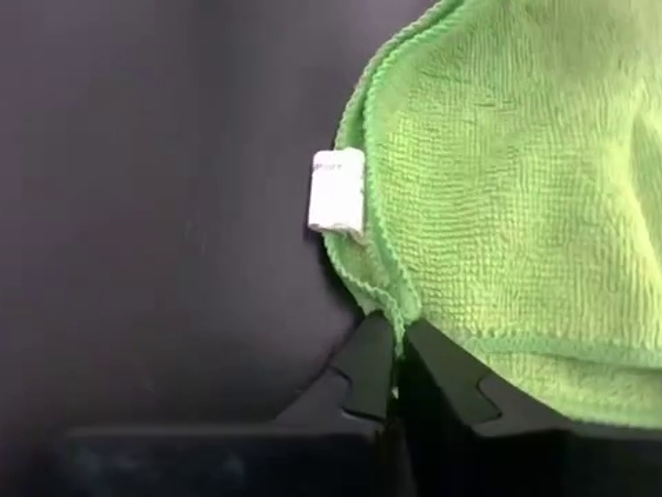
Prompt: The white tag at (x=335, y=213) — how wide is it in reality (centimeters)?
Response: Something like 1.3 centimeters.

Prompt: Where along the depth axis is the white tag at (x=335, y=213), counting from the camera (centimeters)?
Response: The white tag at (x=335, y=213) sits about 11.1 centimeters away.

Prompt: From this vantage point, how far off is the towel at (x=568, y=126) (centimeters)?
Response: It's about 13.2 centimeters away.

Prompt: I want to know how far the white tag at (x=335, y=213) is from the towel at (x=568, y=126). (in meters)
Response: 0.077 meters

